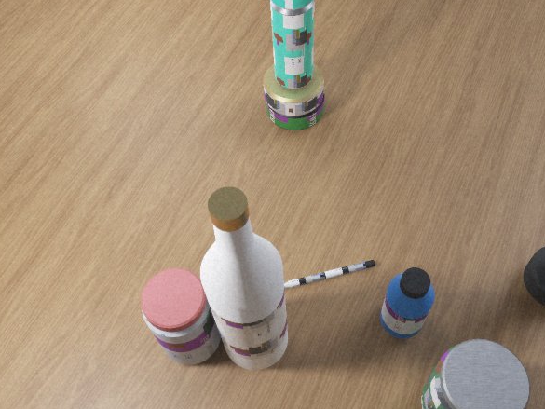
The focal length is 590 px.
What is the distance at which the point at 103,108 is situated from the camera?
899mm

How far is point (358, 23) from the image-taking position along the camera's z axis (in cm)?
97.0

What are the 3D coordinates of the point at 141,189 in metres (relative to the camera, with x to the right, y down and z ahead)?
(-0.182, -0.021, 0.817)

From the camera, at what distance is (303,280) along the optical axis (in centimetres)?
72.4

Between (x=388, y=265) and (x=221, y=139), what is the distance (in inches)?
11.88

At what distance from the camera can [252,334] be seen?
0.58 meters

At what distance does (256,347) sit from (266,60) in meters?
0.50

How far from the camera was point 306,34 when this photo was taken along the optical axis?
727 millimetres

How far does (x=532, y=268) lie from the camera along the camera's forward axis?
0.69 metres

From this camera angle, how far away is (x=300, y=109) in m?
0.81

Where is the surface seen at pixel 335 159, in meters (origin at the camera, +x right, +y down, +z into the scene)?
(0.089, -0.063, 0.828)

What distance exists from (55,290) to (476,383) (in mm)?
504

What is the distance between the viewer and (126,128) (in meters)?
0.88

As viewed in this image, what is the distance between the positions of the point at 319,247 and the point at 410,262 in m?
0.12

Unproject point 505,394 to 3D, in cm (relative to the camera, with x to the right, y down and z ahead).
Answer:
(21.7, 17.7, 54.9)

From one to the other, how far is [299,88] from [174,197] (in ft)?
0.74

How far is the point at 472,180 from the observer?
79.9cm
